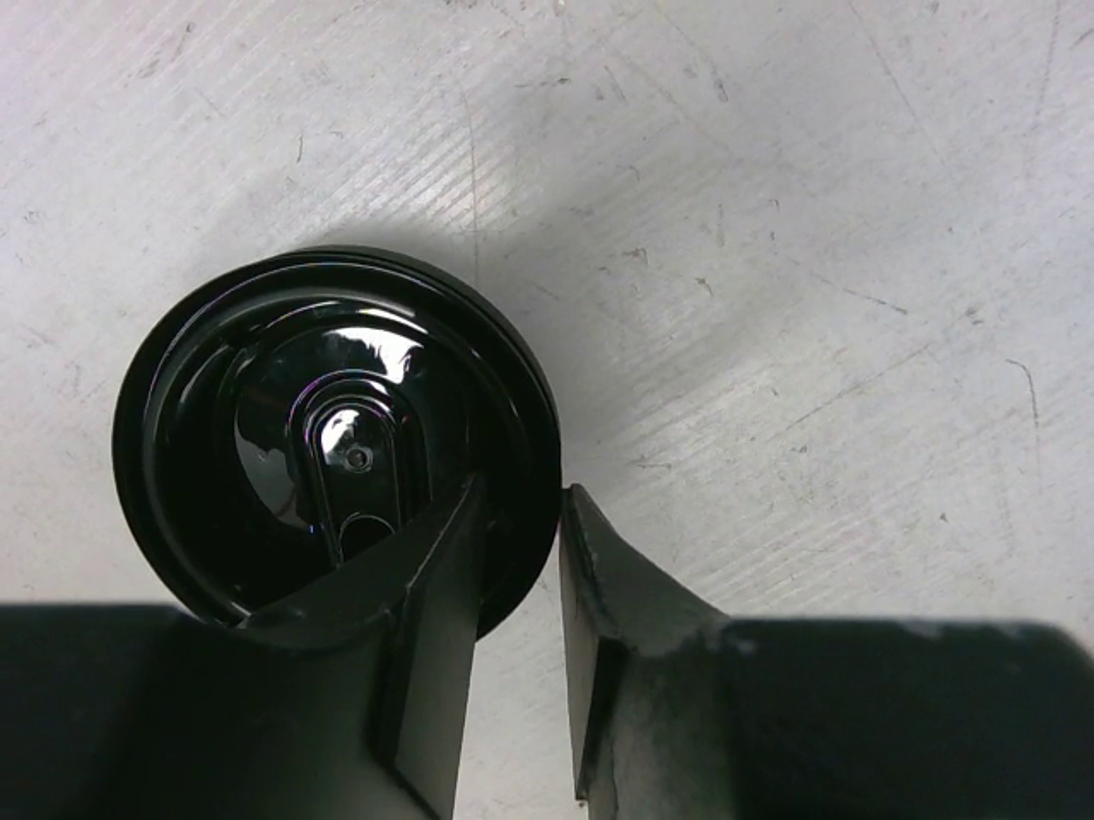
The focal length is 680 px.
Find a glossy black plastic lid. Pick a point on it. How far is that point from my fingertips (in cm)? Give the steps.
Where the fingertips would meet: at (520, 495), depth ≈ 14.9 cm
Glossy black plastic lid: at (329, 385), depth ≈ 14.6 cm
Forward = object depth - fingertip depth = 14.6 - 14.9 = -0.3 cm
Right of the fingertips ≈ -4.2 cm
Down from the fingertips ≈ -2.4 cm
Distance = √(forward² + right² + down²) = √((-0.3)² + (-4.2)² + (-2.4)²) = 4.8 cm
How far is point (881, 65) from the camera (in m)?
0.138
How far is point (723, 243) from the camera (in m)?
0.152
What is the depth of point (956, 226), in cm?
14.9
